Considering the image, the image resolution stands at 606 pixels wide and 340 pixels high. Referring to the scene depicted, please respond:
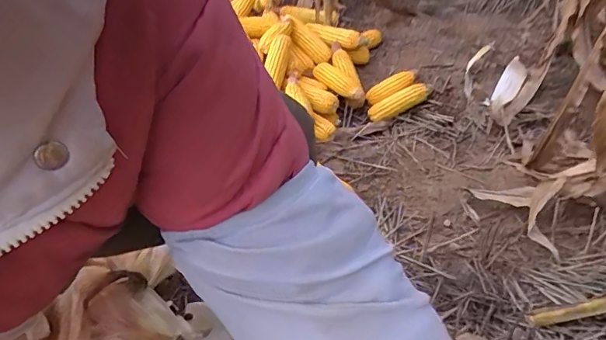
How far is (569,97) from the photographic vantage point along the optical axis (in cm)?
77.4

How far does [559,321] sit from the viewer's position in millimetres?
736

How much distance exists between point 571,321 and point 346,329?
1.997 feet

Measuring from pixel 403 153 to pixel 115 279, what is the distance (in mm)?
679

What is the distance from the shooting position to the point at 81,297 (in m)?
0.665

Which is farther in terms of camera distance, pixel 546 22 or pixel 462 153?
pixel 546 22

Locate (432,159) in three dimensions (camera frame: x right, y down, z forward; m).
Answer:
(0.293, -0.024, 1.052)

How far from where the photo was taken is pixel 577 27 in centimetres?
113.9

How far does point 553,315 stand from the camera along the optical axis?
736 millimetres

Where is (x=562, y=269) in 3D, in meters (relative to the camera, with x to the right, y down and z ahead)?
(0.449, 0.173, 0.804)

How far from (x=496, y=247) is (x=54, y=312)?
736 millimetres

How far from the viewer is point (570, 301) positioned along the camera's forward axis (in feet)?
2.490

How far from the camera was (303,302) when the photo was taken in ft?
0.936

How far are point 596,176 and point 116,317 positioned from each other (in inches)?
31.90

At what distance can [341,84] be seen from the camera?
1.162m

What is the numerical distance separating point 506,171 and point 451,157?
0.120m

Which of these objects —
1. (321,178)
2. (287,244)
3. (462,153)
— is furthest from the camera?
(462,153)

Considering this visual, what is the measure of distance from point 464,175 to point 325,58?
0.477m

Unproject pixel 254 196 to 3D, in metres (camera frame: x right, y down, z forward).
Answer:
(-0.028, 0.016, 0.270)

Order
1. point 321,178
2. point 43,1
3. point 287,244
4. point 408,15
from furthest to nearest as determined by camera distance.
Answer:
point 408,15
point 321,178
point 287,244
point 43,1

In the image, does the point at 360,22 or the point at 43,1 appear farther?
the point at 360,22

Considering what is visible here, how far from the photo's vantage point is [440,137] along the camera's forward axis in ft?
3.602

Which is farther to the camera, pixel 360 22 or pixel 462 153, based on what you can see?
pixel 360 22
